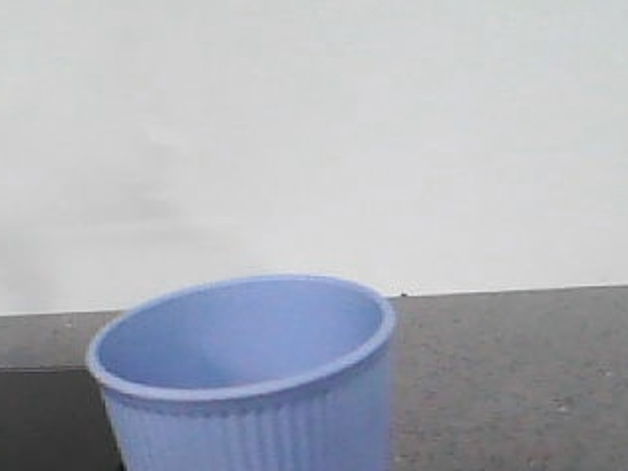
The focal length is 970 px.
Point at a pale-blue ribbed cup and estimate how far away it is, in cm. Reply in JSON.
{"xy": [295, 396], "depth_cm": 22.5}
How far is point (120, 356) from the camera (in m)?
0.272
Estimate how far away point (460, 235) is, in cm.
53.8
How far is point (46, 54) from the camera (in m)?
0.547
